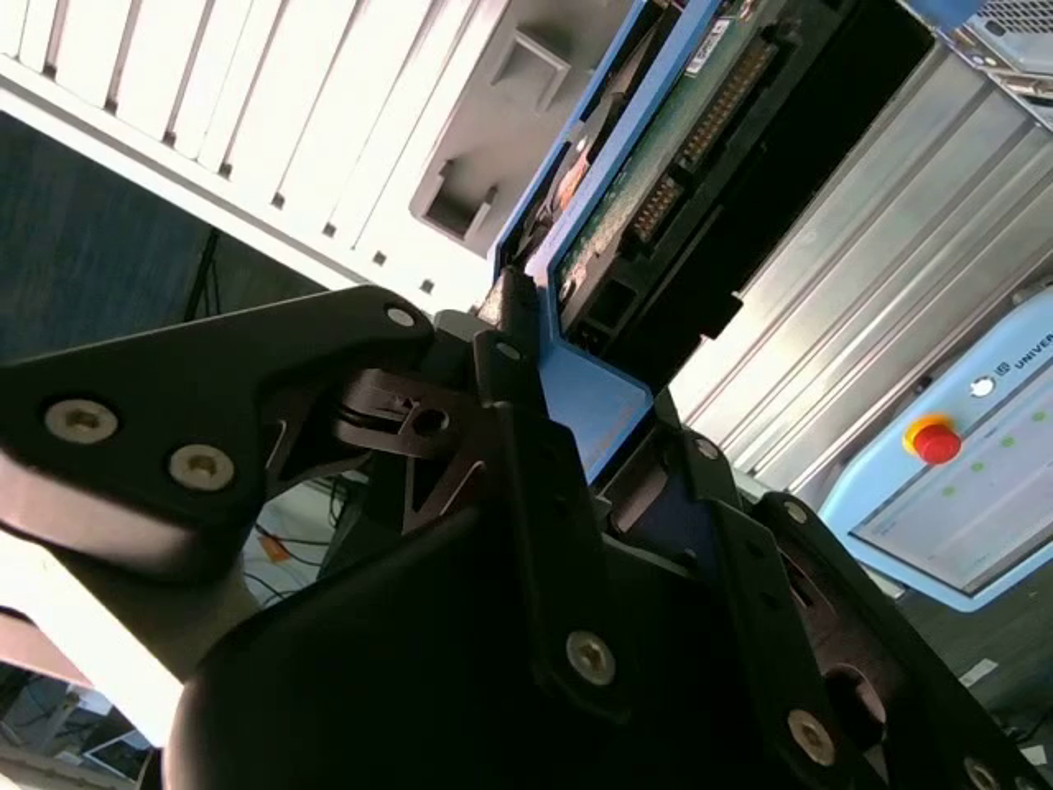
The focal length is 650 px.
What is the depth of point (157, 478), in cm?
6.7
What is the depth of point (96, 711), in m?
1.90
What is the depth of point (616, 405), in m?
0.14
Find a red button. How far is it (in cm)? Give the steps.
Pixel: (938, 443)
Edge pixels: (922, 458), (951, 429)
Size in the image = sqrt((951 - 922)^2 + (458 - 429)^2) = 41 px
True size ≈ 2.8 cm
Distance from the camera = focal length * true size / size in the image = 650 * 2.8 / 41 = 44.4 cm
